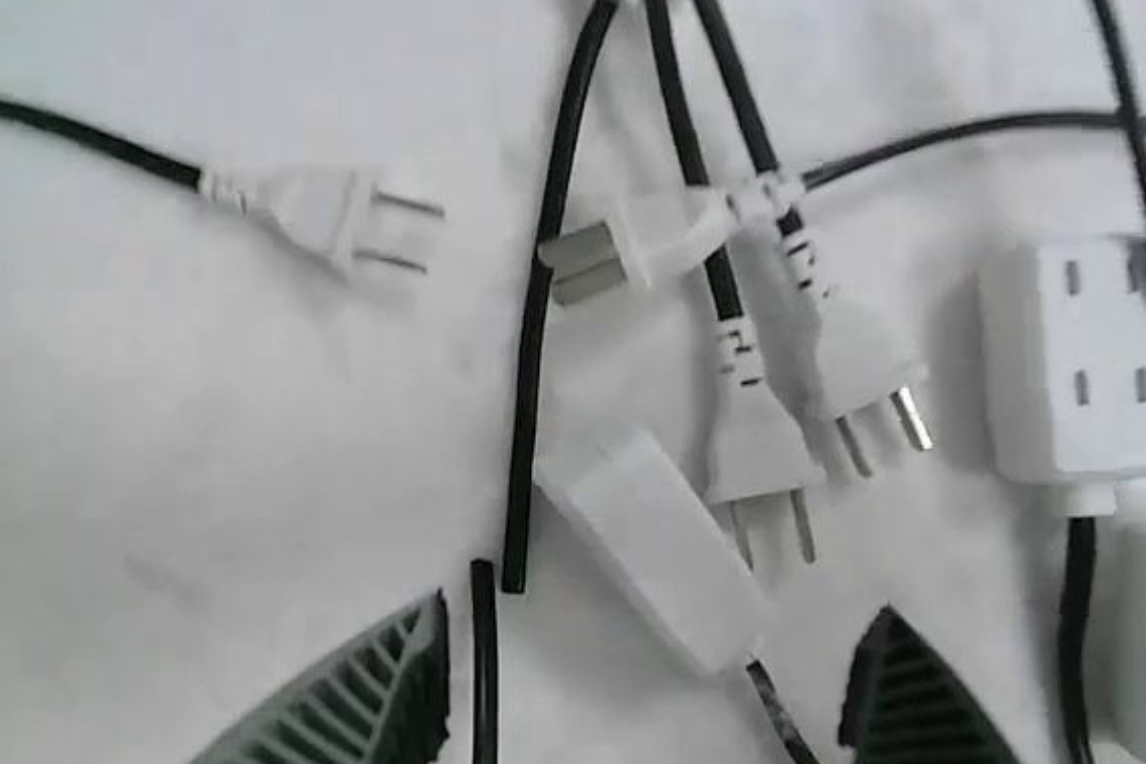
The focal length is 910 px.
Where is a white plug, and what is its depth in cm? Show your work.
Pixel: (756, 451)
Opposite edges: (710, 440), (805, 444)
Apparent size = sqrt((805 - 710)^2 + (444 - 440)^2) = 95 px
Actual size ≈ 2.0 cm
Distance = focal length * actual size / apparent size = 910 * 2.0 / 95 = 19.2 cm
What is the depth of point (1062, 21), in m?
0.20
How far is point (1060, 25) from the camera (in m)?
0.20
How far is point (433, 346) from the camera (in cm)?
20.2
